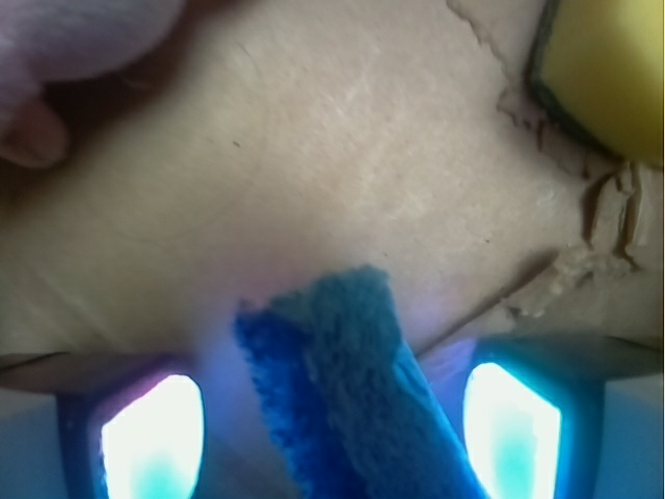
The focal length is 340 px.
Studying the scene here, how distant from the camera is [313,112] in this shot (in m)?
0.082

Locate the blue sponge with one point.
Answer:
(349, 384)

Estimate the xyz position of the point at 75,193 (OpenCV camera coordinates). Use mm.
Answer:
(-61, -15, 84)

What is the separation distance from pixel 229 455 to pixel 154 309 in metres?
0.043

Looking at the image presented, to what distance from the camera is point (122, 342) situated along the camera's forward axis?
0.290 feet

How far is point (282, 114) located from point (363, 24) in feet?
0.095

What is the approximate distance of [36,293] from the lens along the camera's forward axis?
87 mm

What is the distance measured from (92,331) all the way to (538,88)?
127mm

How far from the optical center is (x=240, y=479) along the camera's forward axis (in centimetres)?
8.8

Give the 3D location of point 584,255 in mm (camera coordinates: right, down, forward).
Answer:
(66, 0, 80)

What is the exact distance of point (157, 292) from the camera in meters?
0.087

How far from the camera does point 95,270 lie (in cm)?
8.6

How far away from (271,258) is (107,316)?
0.046 meters

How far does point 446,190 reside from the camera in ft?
0.268

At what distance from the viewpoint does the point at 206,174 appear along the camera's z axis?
84mm
